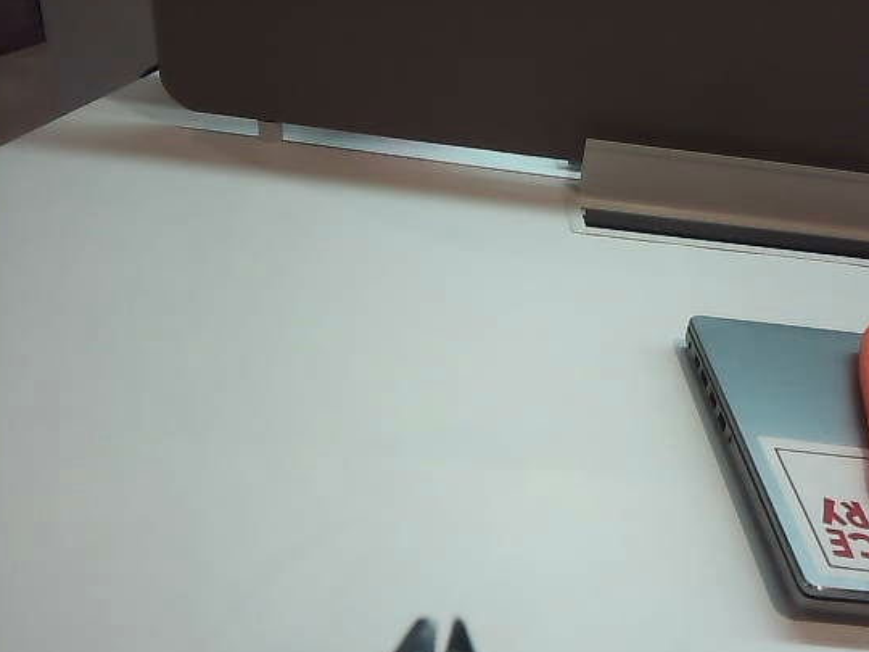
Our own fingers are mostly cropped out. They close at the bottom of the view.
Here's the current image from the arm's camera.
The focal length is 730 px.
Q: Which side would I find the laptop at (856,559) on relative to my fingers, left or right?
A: Right.
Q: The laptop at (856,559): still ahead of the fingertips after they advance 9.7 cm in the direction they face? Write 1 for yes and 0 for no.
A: 1
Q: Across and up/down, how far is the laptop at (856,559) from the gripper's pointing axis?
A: Right 15.2 cm, down 14.3 cm.
